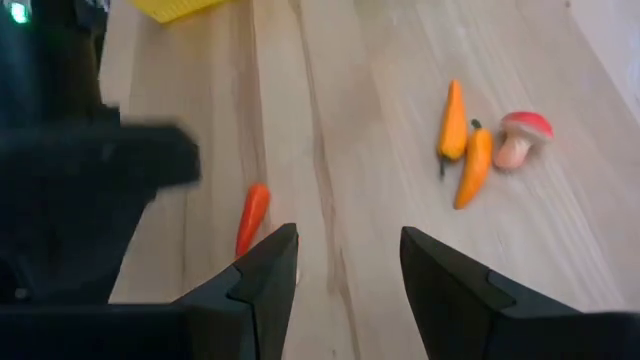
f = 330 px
distance from camera to the spot at x=373, y=132:
23.3 centimeters
measured depth of the spot at x=323, y=225:
21.9 centimeters
distance camera to the spot at x=292, y=272:
9.3 centimeters
